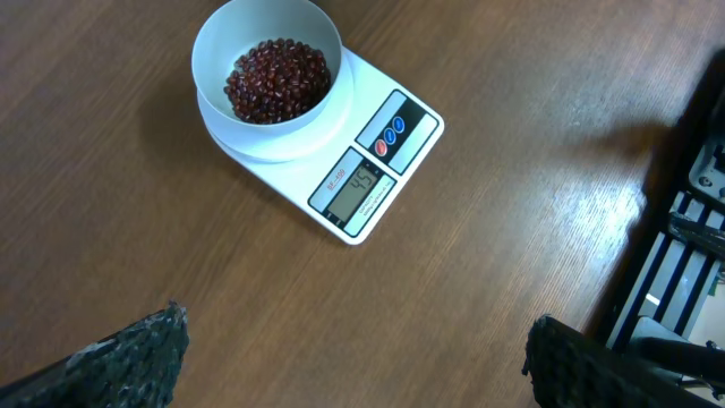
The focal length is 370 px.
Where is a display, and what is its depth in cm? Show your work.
Pixel: (354, 193)
Edges: (335, 216), (369, 171)
Size in the image = √((369 - 335)² + (216 - 171)²) = 56 px
Actual size ≈ 5.3 cm
Depth = focal length × actual size / size in the image = 370 × 5.3 / 56 = 35.0 cm
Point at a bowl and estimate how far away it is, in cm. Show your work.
Pixel: (250, 22)
Edges: (192, 67), (339, 67)
Size in the image = 339 - 192 = 147 px
Actual size ≈ 11.9 cm
Depth = focal length × actual size / size in the image = 370 × 11.9 / 147 = 30.0 cm
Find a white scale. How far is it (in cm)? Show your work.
Pixel: (341, 164)
Edges: (268, 185), (362, 60)
Size in the image = √((362 - 268)² + (185 - 60)²) = 156 px
Actual size ≈ 15.3 cm
Depth = focal length × actual size / size in the image = 370 × 15.3 / 156 = 36.3 cm
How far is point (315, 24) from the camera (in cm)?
31.5
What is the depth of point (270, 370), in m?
0.325
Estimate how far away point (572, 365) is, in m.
0.080
